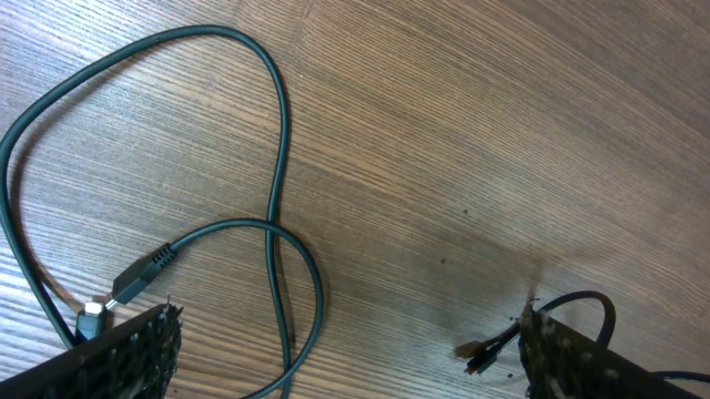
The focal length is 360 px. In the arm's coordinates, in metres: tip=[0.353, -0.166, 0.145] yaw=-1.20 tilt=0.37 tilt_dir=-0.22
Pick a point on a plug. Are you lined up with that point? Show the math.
Plug: at (131, 282)
Spot straight below the gripper: (306, 214)
Error right in the image ≈ -0.107 m
Error up in the image ≈ -0.036 m
Image right, in the arm's axes = (cos(yaw), sin(yaw)) = (cos(-1.20), sin(-1.20)) = (0.362, -0.932)
Image up, in the arm's axes = (-sin(yaw), cos(yaw)) = (0.932, 0.362)
Move = error right × image right + error up × image up = -0.107 × (0.362, -0.932) + (-0.036) × (0.932, 0.362) = (-0.072, 0.087) m
Goal = tip + move = (0.353, -0.166) + (-0.072, 0.087) = (0.281, -0.079) m
Distance to move = √((-0.072)² + 0.087²) = 0.113 m
Lined up (within 0.02 m)? 0.113 ≥ 0.02, so no
